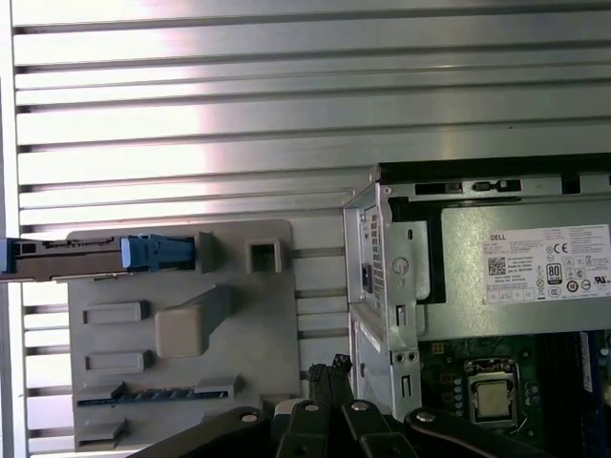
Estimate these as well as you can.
Where along the depth axis is the point at (230, 168), counting from the camera in cm? Roughly is fine.
Answer: 38
what depth is the point at (238, 183) at
Give it in cm. Roughly is fine.
Answer: 38
Which sits further from the lens, the point at (475, 245) or the point at (475, 25)?
Answer: point at (475, 25)
